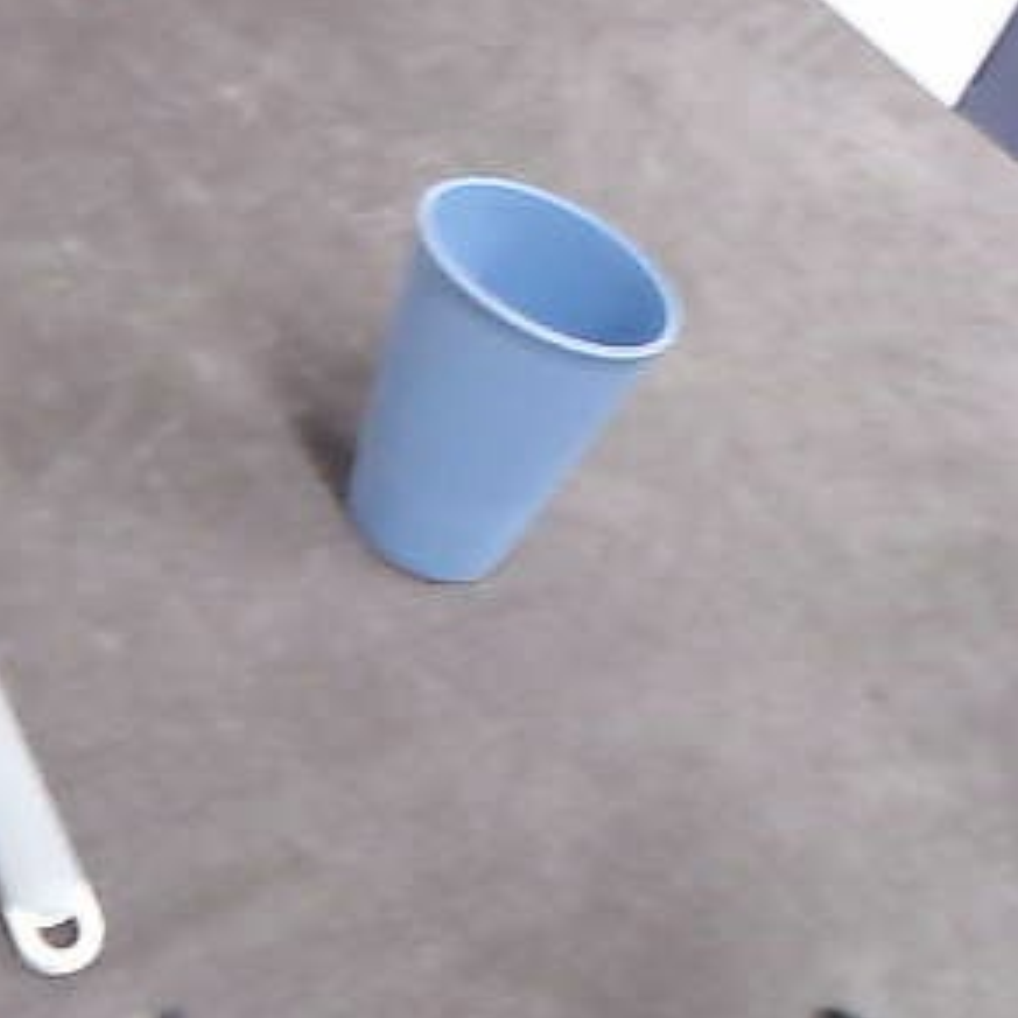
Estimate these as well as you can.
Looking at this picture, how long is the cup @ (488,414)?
About 12.3 cm, I think.
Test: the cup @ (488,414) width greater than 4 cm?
Yes
